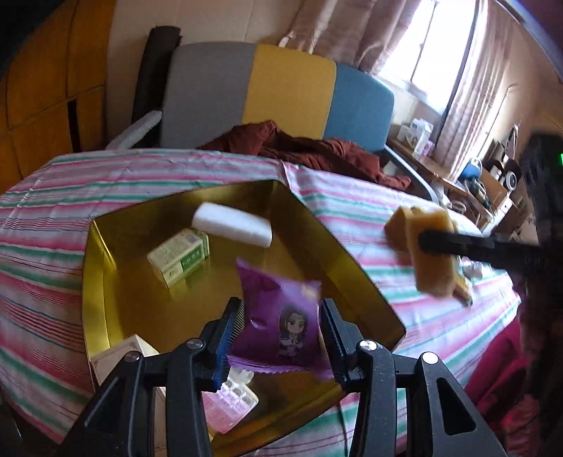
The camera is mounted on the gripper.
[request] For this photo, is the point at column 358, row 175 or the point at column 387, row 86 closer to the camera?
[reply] point at column 358, row 175
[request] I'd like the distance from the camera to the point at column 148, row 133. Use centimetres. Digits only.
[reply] 74.8
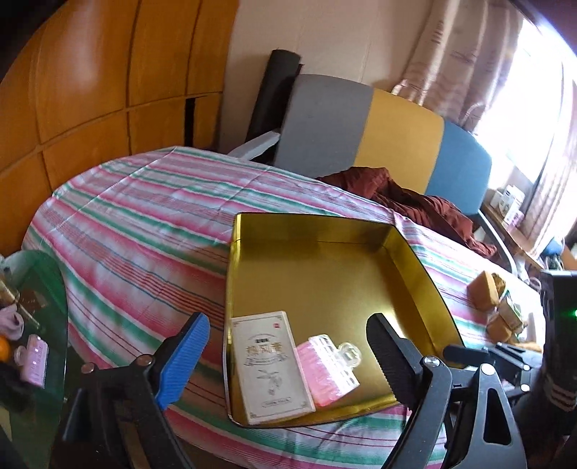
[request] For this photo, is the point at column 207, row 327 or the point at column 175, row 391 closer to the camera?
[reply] point at column 175, row 391
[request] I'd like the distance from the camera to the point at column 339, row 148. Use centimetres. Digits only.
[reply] 91.2
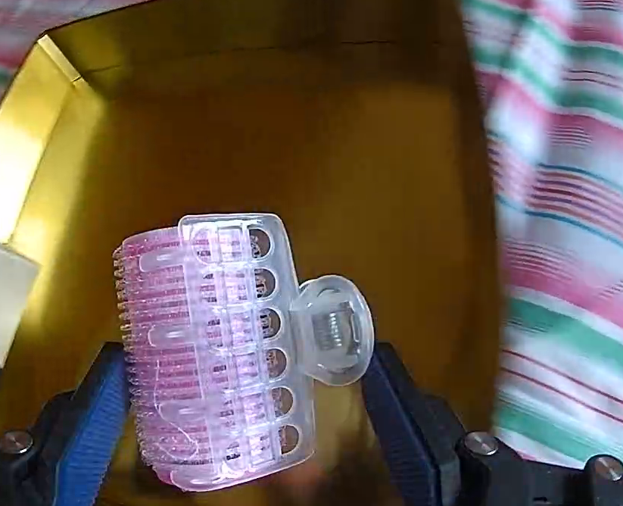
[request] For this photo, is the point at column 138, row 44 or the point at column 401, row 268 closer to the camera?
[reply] point at column 401, row 268
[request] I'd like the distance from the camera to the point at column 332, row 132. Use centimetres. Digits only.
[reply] 23.6
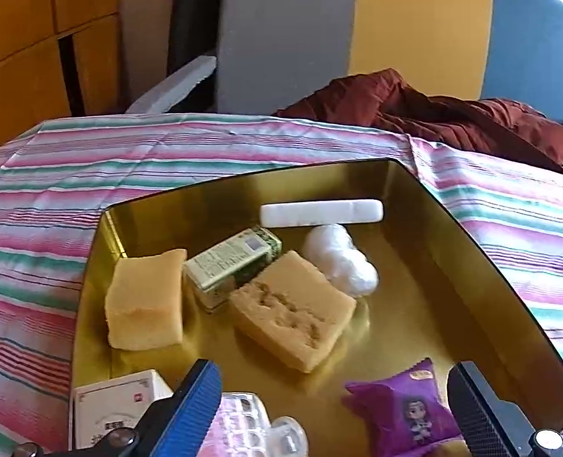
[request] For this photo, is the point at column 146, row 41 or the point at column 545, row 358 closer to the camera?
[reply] point at column 545, row 358
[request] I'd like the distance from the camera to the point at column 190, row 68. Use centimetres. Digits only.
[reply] 85.5
